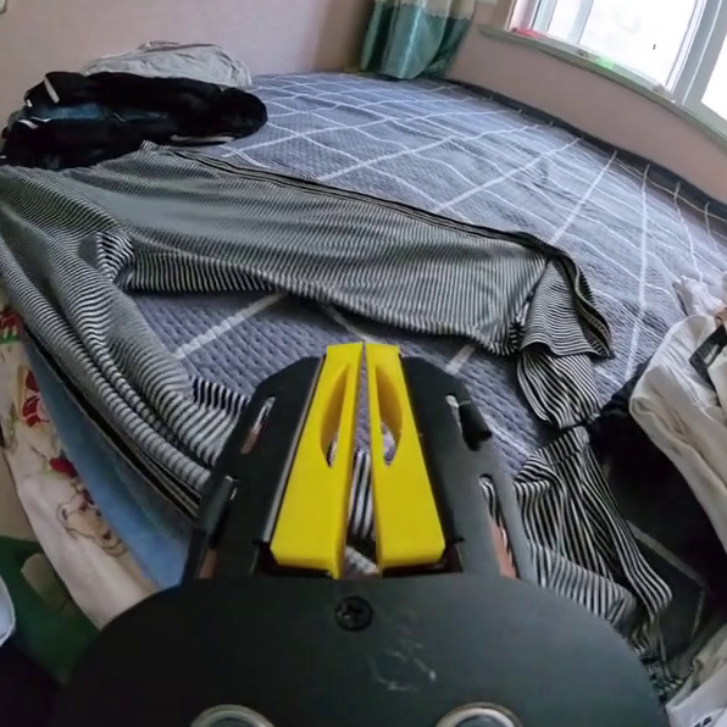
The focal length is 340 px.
The spot at pixel x=312, y=236: less than 0.83 m from camera? Format: JSON
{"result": true}
The spot at pixel x=531, y=92: less than 3 m from camera? Format: JSON
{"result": true}
The spot at pixel x=569, y=103: less than 2 m from camera? Format: JSON
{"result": true}
The spot at pixel x=400, y=289: less than 0.2 m from camera? Format: JSON
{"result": false}
The spot at pixel x=429, y=384: less than 0.04 m from camera? Format: JSON
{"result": false}
The spot at pixel x=649, y=354: less than 0.2 m from camera? Format: JSON
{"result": false}
Guess how far the spot at pixel x=515, y=171 is from the lens. [metres] Format: JSON
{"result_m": 0.629}
How far does the spot at pixel x=429, y=384 sit from the spot at pixel x=531, y=92? [metres] Format: JSON
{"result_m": 1.689}
